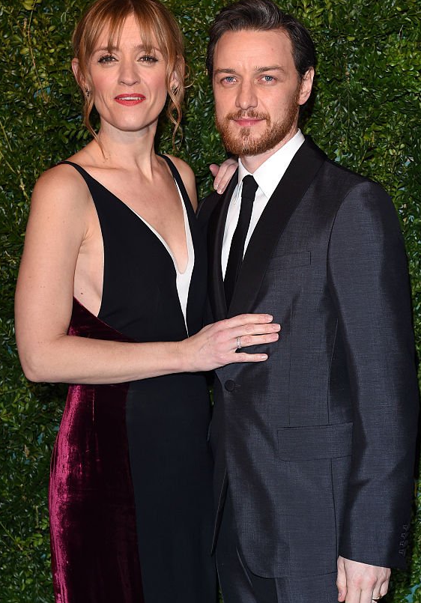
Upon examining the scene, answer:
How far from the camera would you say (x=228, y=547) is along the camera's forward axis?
7.92ft

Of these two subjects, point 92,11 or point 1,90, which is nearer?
point 92,11

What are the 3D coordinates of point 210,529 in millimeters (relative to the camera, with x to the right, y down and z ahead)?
(-1, 719, 2563)

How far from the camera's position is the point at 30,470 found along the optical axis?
10.9 ft

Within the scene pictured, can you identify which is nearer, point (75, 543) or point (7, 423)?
point (75, 543)

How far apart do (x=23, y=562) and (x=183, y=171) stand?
172cm

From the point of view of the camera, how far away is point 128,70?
2.56 meters

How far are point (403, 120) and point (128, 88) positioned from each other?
1.02 m

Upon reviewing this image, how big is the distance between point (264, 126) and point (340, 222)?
0.42 meters

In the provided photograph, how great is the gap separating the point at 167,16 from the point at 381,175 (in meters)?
0.95

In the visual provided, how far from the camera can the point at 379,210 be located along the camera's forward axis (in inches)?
84.1

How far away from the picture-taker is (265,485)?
87.7 inches

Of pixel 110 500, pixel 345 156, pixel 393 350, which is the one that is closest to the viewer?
pixel 393 350

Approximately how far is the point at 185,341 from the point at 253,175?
53 centimetres

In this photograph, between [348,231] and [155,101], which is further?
[155,101]

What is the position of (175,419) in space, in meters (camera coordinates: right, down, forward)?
(-0.11, 0.36, 2.52)

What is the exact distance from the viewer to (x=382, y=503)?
81.5 inches

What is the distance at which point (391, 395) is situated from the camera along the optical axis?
2086 millimetres

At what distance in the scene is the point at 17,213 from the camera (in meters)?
3.26

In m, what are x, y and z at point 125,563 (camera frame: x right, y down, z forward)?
(-0.26, 0.80, 2.48)

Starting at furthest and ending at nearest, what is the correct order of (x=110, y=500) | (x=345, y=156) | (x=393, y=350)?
(x=345, y=156)
(x=110, y=500)
(x=393, y=350)

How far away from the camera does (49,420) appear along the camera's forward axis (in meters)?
3.32

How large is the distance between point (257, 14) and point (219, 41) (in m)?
0.14
